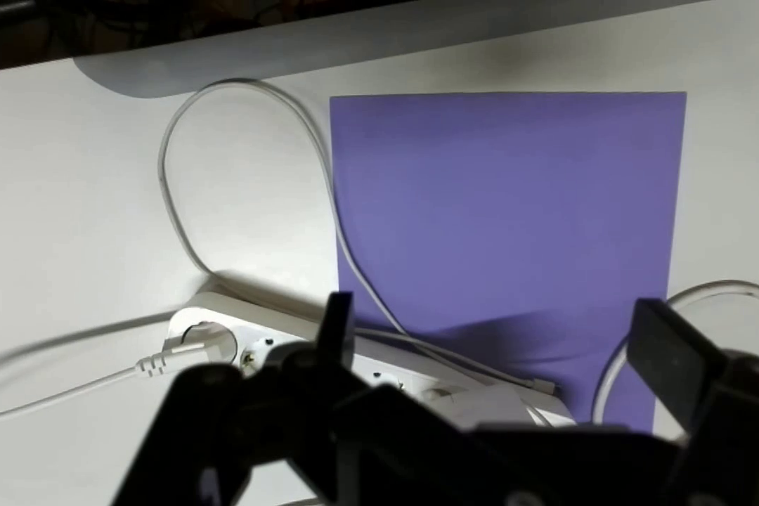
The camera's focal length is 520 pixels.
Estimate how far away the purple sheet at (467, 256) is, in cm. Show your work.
Actual size ≈ 24.8 cm
Opposite edges: (352, 256), (670, 256)
Size in pixels = 670 - 352 = 318 px
Depth = focal length · actual size / size in pixels = 520 · 24.8 / 318 = 40.6 cm
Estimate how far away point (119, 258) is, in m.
0.39
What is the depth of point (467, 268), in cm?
39.8
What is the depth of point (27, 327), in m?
0.39
